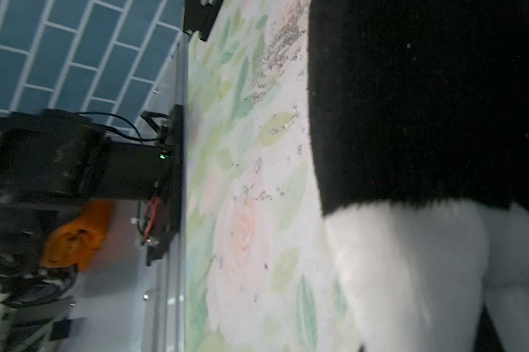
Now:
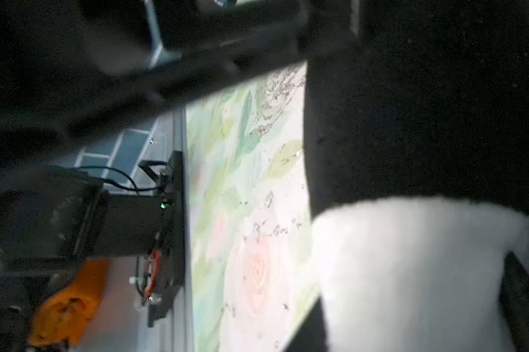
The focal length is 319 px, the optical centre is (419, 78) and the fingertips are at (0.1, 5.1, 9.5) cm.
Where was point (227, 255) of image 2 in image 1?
[218, 211]
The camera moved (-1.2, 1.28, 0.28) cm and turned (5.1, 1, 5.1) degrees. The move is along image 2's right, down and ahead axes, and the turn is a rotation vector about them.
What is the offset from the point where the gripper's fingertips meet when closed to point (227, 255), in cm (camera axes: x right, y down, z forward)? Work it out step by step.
Same point in image 1: (218, 211)
Lens distortion: small
Without the rotation = (218, 211) rotated by (-5.1, -1, -5.1) degrees = (215, 266)
Disparity in x = 215 - 227 = -12 px
Pixels from centre = 215 - 419 = -204 px
Depth = (focal length * move right - pixels from centre * move ahead) / disparity = (319 * (-1.2) - (-204) * 0.28) / (-12) = (-382.8 - (-57.12)) / (-12) = -325.68 / (-12) = 27.1 cm
Right of the camera ≈ -16.3 cm
Down from the camera ≈ 13.9 cm
From the fingertips = (right, down, depth) - fingertips = (-16.3, 13.9, 27.1) - (0.1, 5.1, 9.5) = (-16.4, 8.8, 17.6) cm
Between the fingers? no
